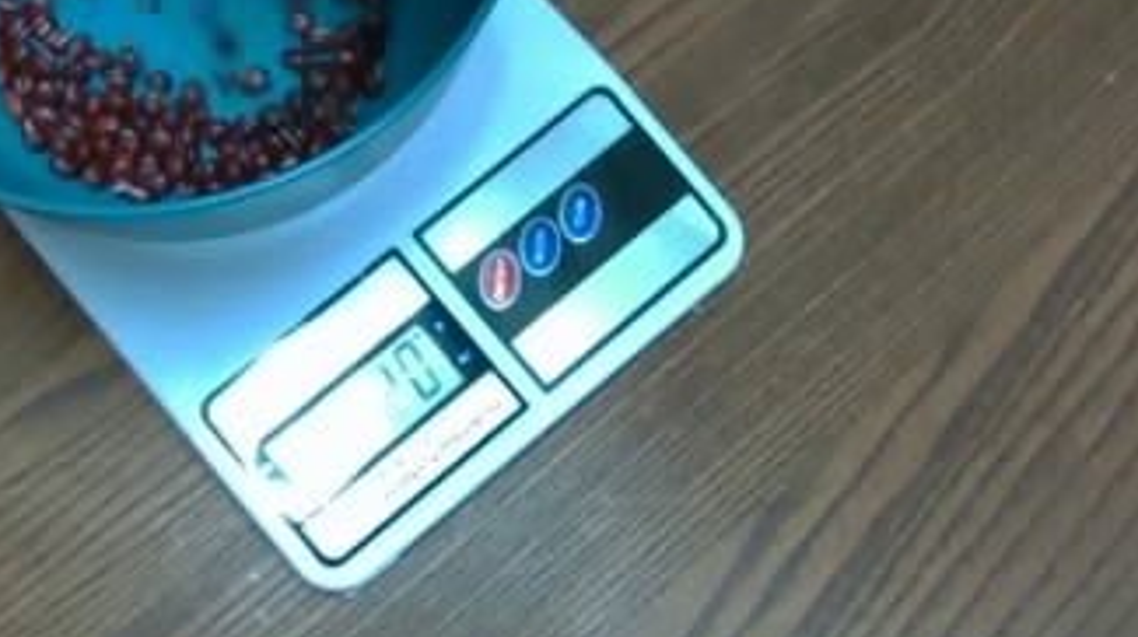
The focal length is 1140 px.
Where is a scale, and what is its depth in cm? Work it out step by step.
Location: (362, 344)
Opposite edges: (172, 414), (603, 62)
Size in the image = √((603 - 172)² + (414 - 62)²) = 556 px
Physical size ≈ 15.1 cm
Distance = focal length × physical size / size in the image = 1140 × 15.1 / 556 = 31.0 cm
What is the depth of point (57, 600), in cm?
30.7
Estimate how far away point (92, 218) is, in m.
0.221
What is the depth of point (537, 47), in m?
0.313
